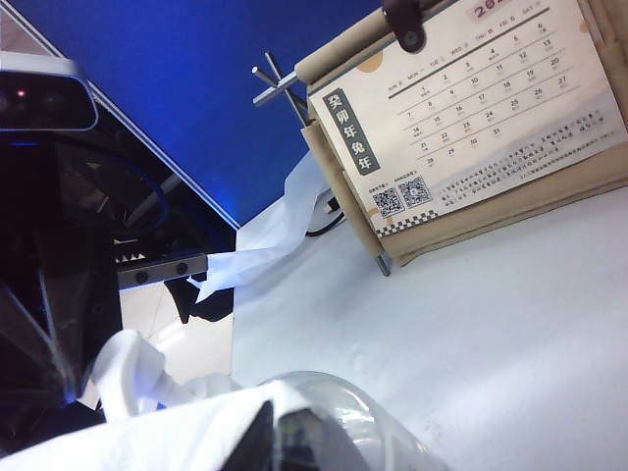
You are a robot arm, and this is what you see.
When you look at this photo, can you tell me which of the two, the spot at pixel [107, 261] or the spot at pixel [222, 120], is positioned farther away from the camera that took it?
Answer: The spot at pixel [222, 120], I'd say.
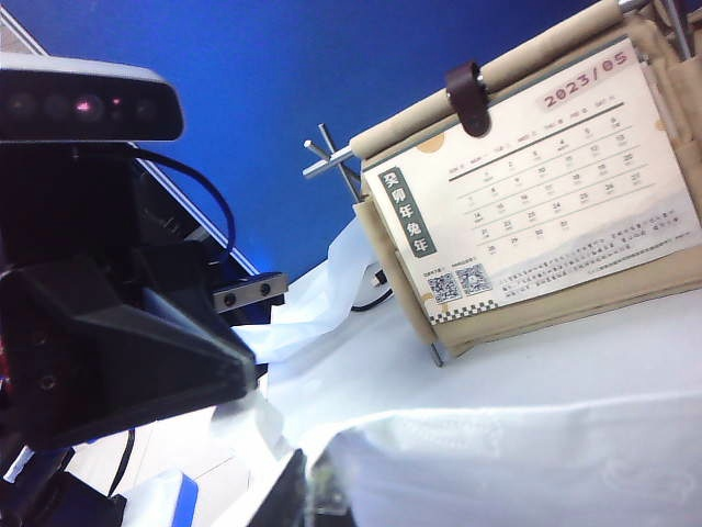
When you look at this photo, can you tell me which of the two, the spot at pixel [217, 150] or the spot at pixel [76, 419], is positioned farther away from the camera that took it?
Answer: The spot at pixel [217, 150], I'd say.
